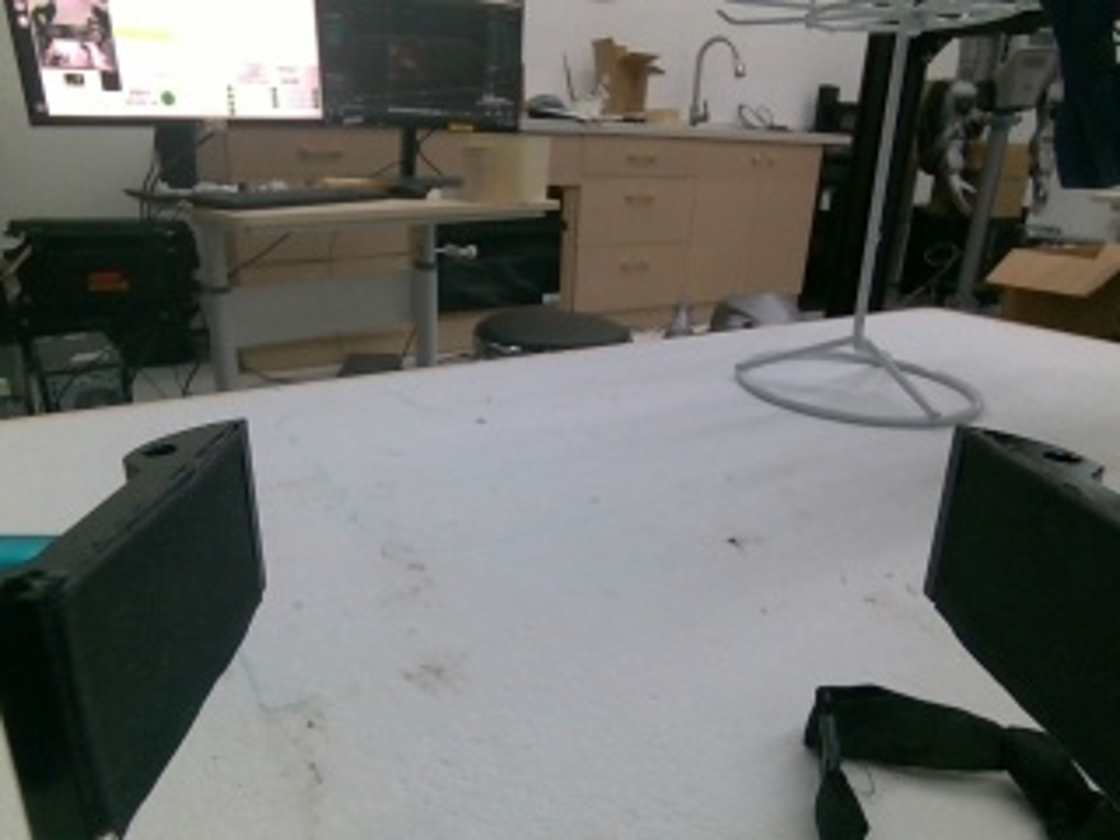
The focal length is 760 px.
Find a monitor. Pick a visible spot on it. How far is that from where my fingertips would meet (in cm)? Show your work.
Where the fingertips would meet: pixel (583, 470), depth: about 11.4 cm
Monitor: pixel (134, 61), depth: about 144.9 cm
Forward = object depth - fingertip depth = 144.9 - 11.4 = 133.5 cm
Right of the fingertips: about -74.7 cm
Down from the fingertips: about -69.7 cm
Straight-line distance = sqrt(forward^2 + right^2 + down^2) = sqrt(133.5^2 + (-74.7)^2 + (-69.7)^2) = 168.1 cm
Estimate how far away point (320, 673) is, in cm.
20.4
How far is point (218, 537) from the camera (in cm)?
7.9
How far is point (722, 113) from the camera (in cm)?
342.8
